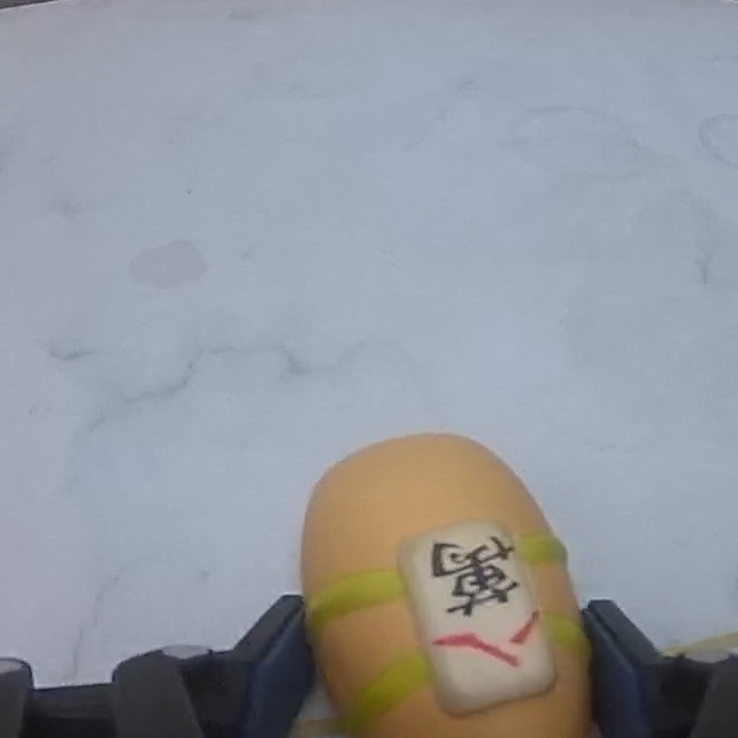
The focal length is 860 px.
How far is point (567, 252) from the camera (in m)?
0.245
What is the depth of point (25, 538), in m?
0.173
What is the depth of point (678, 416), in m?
0.214
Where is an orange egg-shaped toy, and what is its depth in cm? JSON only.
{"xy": [441, 610], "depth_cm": 12.9}
